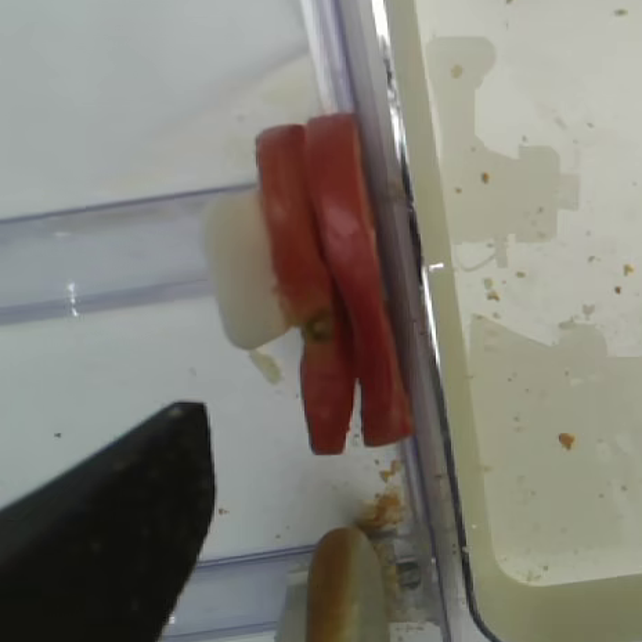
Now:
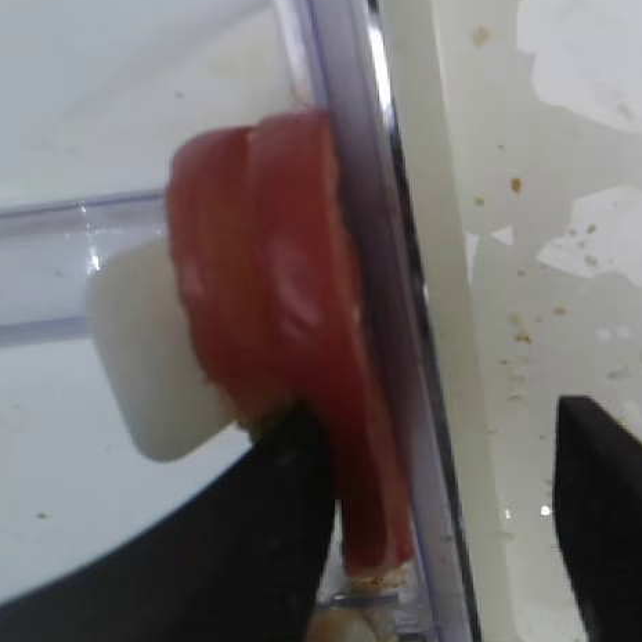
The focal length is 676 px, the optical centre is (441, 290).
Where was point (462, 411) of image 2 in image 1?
[448, 359]
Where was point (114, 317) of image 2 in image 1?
[219, 237]
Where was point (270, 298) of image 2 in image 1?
[323, 223]
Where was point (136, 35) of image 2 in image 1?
[213, 72]
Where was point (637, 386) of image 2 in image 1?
[581, 334]
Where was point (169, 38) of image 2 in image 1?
[237, 74]
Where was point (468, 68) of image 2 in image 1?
[448, 93]
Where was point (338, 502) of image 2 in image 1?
[357, 380]
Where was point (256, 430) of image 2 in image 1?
[307, 328]
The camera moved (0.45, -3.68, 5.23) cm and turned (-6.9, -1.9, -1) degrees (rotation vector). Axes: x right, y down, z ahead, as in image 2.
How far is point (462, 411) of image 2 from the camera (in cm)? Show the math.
Match in image 1: (448, 359)
Lens distortion: small
Without the rotation = (448, 359) rotated by (6.9, 1.9, 1) degrees = (470, 278)
Disparity in y = 278 - 411 = -133 px
Pixels from centre = 278 - 290 = -12 px
Depth = (focal length × move down - pixels from centre × move ahead) / disparity = (676 × (-3.68) - (-12) × 5.23) / (-133) = (-2487.68 - (-62.76)) / (-133) = -2424.92 / (-133) = 18.2 cm
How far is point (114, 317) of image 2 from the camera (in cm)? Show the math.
Match in image 1: (219, 237)
Lens distortion: small
Without the rotation = (219, 237) rotated by (6.9, 1.9, 1) degrees = (242, 151)
Disparity in y = 151 - 317 = -166 px
Pixels from centre = 151 - 290 = -139 px
Depth = (focal length × move down - pixels from centre × move ahead) / disparity = (676 × (-3.68) - (-139) × 5.23) / (-166) = (-2487.68 - (-726.97)) / (-166) = -1760.71 / (-166) = 10.6 cm
